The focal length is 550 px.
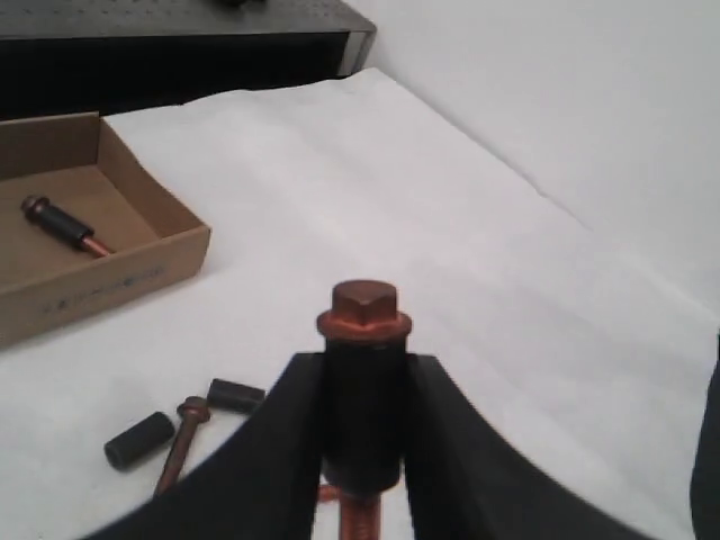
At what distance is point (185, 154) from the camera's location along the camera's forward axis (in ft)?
1.644

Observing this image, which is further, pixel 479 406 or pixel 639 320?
pixel 639 320

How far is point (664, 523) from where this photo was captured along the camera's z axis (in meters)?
0.400

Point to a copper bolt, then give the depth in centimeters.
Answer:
(365, 314), 10.1 centimeters

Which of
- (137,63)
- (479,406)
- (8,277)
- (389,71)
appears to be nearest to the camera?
(8,277)

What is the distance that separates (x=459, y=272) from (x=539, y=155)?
0.278m

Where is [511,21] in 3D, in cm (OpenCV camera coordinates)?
(18.4, -27.5, 68.7)

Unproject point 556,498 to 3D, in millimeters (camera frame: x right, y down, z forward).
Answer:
(24, 31, 68)

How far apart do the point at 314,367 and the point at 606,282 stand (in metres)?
0.589

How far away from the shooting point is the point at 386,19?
78.8 centimetres

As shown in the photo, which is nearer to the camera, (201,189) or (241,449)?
(241,449)

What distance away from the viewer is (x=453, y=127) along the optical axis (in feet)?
2.530

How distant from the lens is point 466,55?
2.412 feet

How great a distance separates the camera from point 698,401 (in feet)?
1.728

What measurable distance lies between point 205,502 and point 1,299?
0.954 ft

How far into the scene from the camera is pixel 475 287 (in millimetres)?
520

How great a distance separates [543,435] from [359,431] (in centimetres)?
36.0

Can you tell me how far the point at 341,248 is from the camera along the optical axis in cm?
48.7
